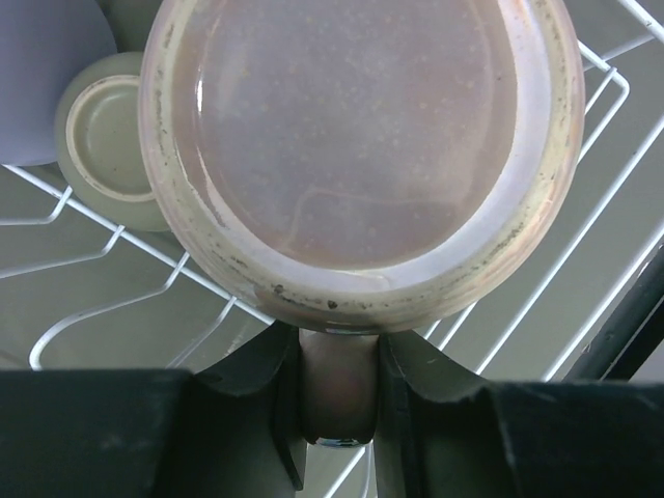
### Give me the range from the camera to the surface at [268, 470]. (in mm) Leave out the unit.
68

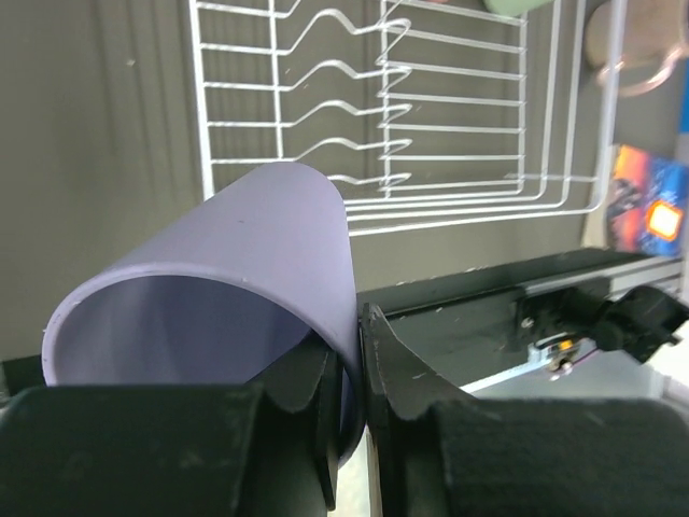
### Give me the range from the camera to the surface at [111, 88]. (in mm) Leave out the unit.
328

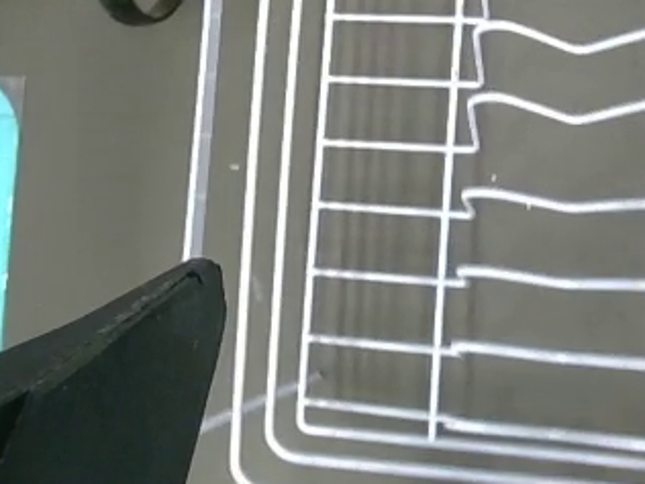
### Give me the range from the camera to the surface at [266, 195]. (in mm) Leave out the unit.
402

